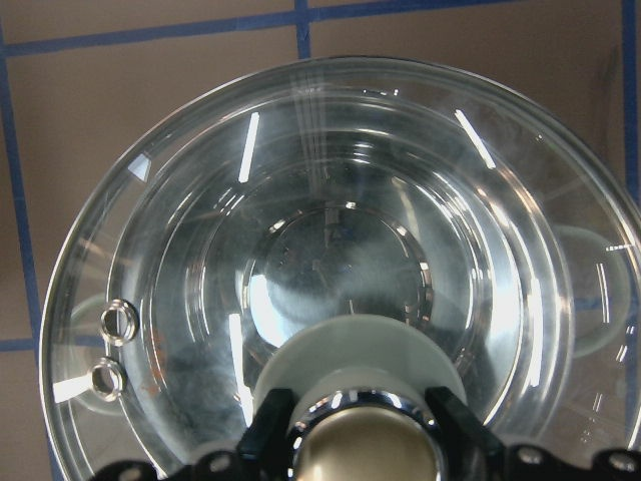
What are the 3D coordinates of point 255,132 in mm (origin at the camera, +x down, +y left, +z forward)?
(-47, 32, 207)

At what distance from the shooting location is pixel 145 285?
0.706 feet

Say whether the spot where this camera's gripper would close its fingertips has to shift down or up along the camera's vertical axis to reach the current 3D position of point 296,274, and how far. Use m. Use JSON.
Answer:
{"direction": "up", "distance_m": 0.040}

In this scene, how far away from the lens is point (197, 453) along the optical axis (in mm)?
220

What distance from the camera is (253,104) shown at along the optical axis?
0.199 meters

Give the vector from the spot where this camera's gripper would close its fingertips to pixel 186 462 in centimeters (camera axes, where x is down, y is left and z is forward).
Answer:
(4.3, 7.5, 5.2)

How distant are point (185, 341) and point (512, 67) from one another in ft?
0.979

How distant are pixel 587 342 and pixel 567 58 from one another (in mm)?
229

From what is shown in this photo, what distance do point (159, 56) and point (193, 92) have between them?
1.51 inches

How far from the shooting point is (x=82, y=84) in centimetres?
36.4

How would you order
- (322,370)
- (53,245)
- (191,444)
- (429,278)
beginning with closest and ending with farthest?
1. (322,370)
2. (191,444)
3. (429,278)
4. (53,245)

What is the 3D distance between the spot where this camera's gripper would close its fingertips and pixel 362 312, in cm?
10.0

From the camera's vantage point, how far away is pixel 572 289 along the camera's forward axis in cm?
21.5

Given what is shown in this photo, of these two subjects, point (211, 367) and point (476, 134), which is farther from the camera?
point (211, 367)

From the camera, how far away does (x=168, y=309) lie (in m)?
0.224

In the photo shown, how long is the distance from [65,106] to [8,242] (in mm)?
121

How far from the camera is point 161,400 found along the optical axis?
0.219 m

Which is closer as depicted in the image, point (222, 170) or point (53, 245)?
point (222, 170)

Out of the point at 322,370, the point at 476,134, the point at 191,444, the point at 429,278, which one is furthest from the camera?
the point at 429,278

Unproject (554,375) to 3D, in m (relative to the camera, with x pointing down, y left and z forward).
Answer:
(0.065, -0.107, 0.217)

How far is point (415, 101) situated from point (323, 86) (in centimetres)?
4.0

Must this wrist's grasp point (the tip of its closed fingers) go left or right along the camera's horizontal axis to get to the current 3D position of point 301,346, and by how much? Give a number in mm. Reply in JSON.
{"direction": "left", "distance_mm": 19}

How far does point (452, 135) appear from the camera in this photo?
204 mm

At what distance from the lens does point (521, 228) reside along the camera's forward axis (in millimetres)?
214

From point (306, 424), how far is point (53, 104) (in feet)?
1.170

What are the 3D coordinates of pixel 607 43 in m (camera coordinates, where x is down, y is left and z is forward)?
(-0.144, -0.208, 0.341)
